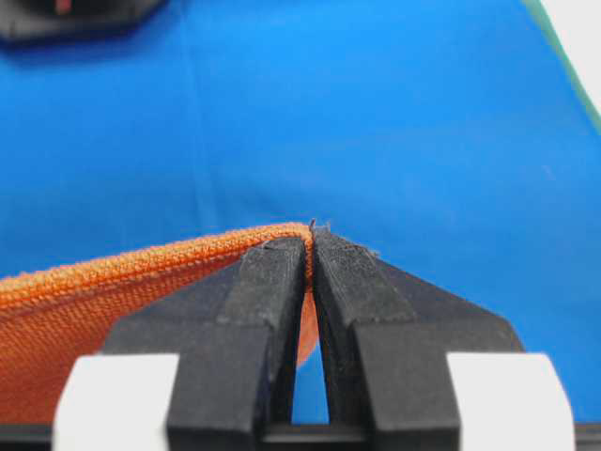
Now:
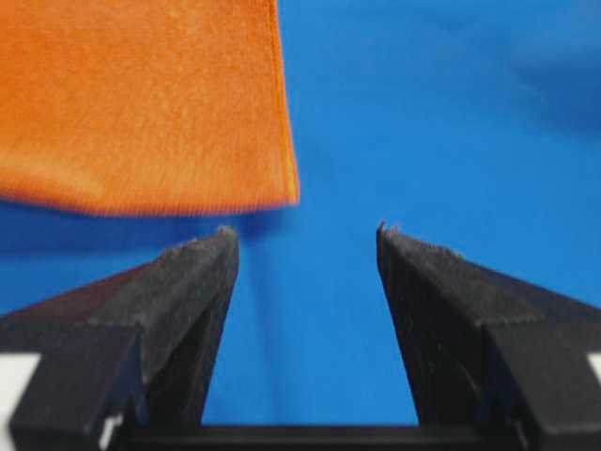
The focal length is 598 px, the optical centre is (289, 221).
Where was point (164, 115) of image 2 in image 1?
out of view
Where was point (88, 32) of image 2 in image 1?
out of view
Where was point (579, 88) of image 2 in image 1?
out of view
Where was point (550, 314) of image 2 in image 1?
on the gripper
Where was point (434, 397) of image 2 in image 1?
on the gripper
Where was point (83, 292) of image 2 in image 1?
on the gripper
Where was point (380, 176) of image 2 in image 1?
out of view
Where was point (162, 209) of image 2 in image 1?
out of view
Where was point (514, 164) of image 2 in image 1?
out of view
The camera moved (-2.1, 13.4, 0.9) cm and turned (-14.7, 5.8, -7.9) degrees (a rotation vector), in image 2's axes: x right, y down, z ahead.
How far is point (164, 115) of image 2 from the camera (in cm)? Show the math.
Same point in image 1: out of view, so can't triangulate
Depth by eye ~ 25.9 cm
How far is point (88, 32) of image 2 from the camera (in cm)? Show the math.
Same point in image 1: out of view, so can't triangulate
Depth by eye ~ 26.3 cm
